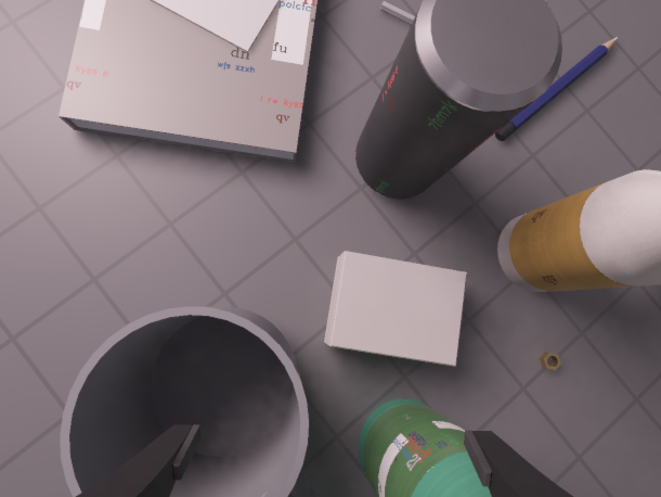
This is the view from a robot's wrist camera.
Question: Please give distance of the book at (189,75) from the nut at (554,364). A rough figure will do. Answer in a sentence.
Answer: The actual distance between the book at (189,75) and the nut at (554,364) is close to 27 cm.

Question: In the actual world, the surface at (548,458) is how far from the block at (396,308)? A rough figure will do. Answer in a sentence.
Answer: The real-world distance between the surface at (548,458) and the block at (396,308) is approximately 14 cm.

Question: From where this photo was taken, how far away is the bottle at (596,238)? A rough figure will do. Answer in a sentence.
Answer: The bottle at (596,238) has a depth from the camera of 20 cm.

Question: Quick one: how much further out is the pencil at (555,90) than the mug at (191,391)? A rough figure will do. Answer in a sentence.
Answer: The depth gap between the mug at (191,391) and the farther pencil at (555,90) is 4 cm.

